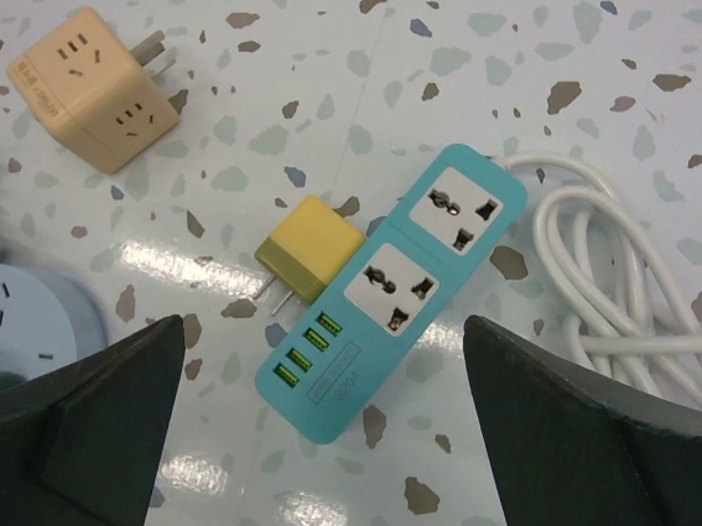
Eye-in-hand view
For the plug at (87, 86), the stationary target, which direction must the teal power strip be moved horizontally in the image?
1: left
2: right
1
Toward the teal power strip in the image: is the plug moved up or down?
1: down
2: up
1
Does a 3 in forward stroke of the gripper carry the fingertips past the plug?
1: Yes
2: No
2
